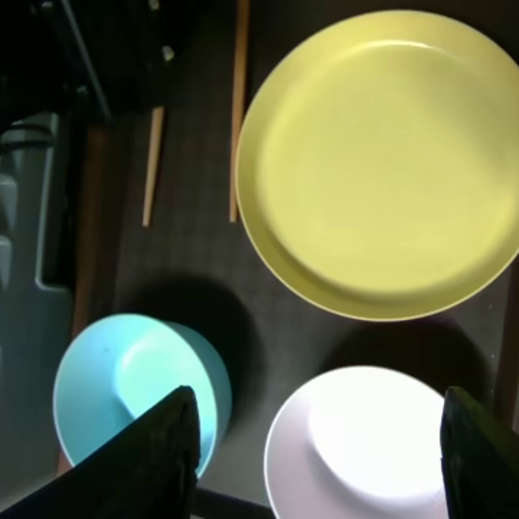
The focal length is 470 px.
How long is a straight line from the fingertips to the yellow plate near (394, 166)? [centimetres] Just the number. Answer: 22
